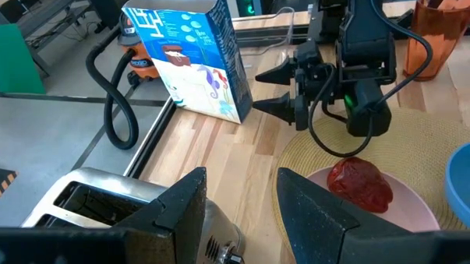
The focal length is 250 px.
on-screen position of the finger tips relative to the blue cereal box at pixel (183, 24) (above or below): below
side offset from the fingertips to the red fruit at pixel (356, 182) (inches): right: 7.0
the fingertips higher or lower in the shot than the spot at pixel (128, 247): higher
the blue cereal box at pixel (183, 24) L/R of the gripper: left
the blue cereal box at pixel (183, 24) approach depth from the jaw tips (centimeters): 37.9
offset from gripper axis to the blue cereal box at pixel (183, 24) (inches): left: 3.1, then up: 3.4
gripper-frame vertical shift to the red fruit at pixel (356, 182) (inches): down: 5.0
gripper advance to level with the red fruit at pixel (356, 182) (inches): 8.3
